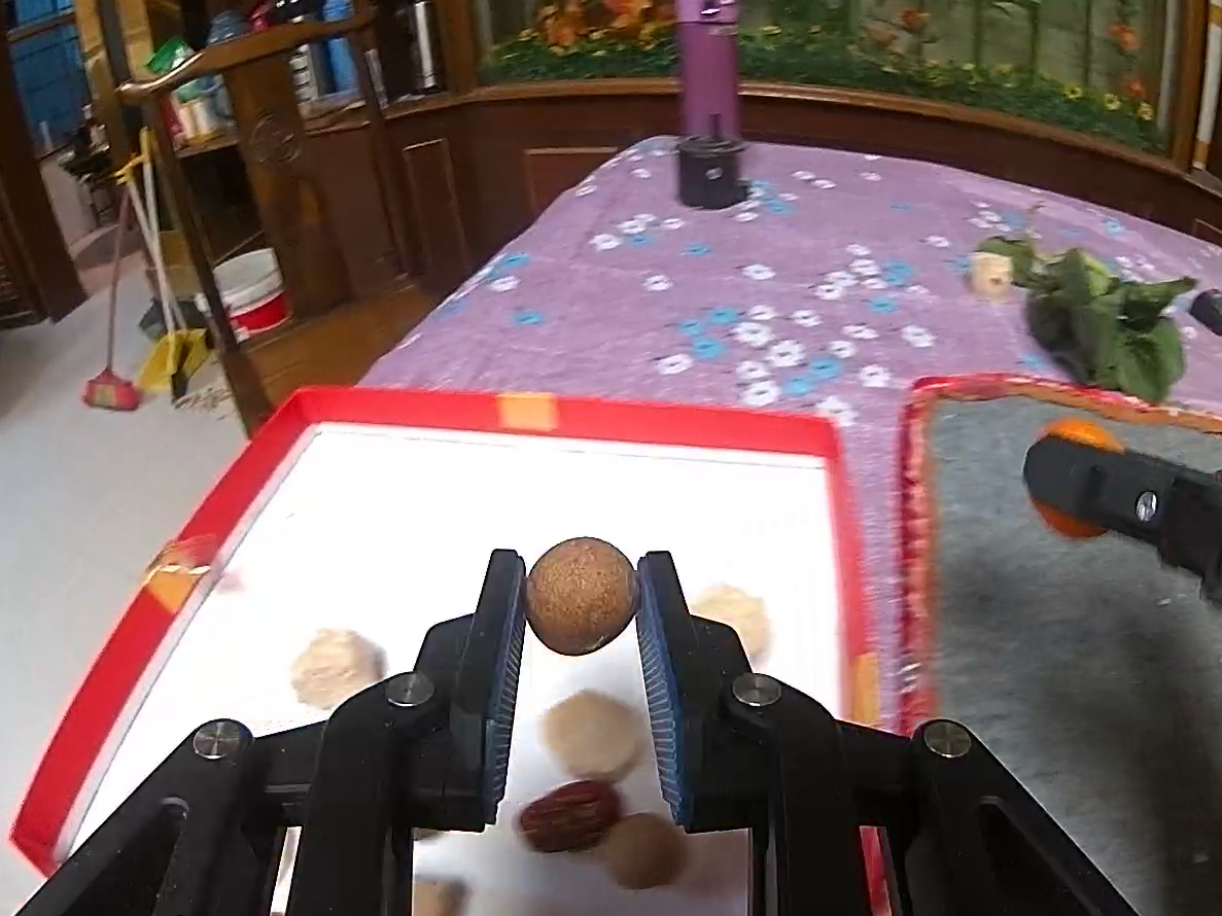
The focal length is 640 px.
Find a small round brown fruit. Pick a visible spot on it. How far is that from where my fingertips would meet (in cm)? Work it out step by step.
Where the fingertips would meet: pixel (574, 586), depth ≈ 13.1 cm
Small round brown fruit: pixel (583, 609), depth ≈ 10.7 cm
Forward = object depth − fingertip depth = 10.7 − 13.1 = -2.4 cm
Right of the fingertips ≈ 0.2 cm
Down from the fingertips ≈ -0.2 cm
Distance = √(forward² + right² + down²) = √((-2.4)² + 0.2² + (-0.2)²) = 2.4 cm
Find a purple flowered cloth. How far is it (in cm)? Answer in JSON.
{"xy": [740, 285], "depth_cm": 43.8}
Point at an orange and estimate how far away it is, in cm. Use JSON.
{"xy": [1075, 434], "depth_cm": 12.1}
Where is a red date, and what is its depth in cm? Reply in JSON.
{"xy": [570, 815], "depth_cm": 14.8}
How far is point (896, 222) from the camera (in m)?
0.526
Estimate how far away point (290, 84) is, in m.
0.879
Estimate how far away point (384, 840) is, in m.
0.052
